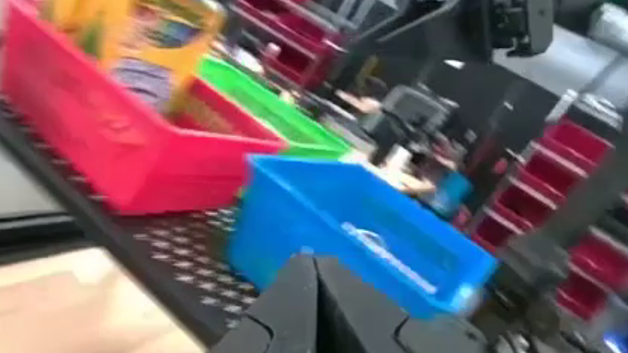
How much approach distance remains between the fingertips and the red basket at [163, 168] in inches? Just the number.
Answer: 4.6
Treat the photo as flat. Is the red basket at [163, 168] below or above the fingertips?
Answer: above
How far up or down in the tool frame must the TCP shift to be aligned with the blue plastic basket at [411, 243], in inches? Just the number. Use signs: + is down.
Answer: 3.5
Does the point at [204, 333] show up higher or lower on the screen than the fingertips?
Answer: lower
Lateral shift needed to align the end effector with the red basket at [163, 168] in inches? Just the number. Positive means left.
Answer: 2.3
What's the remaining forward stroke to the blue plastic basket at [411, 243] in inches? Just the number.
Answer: 8.0
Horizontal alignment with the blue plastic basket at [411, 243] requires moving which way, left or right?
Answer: right
